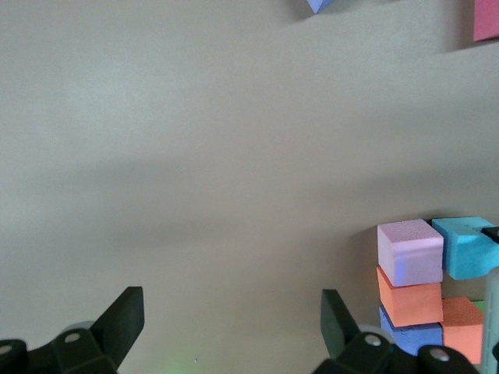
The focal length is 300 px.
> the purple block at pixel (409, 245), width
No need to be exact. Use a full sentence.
The width across the purple block at pixel (409, 245) works out to 8 cm.
